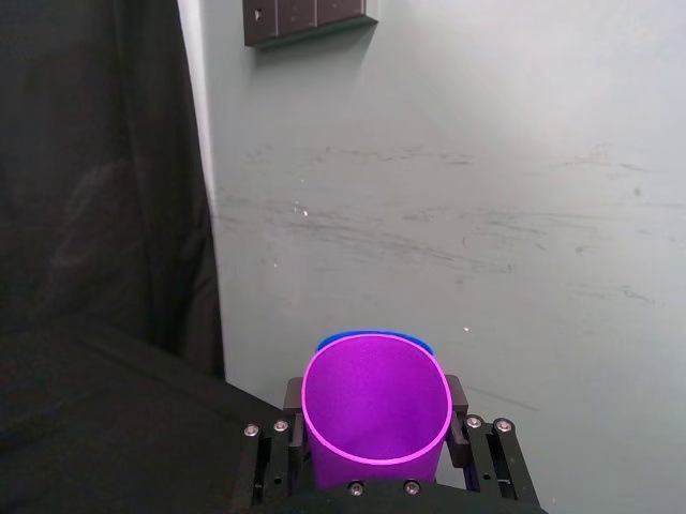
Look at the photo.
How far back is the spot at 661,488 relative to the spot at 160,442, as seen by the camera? Roughly 8 centimeters.
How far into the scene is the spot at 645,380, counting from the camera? Roughly 49 centimeters.
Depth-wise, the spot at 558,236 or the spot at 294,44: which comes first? The spot at 558,236.
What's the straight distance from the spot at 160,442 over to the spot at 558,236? Roughly 51 centimeters.
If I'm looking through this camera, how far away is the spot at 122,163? Roughly 80 centimeters.
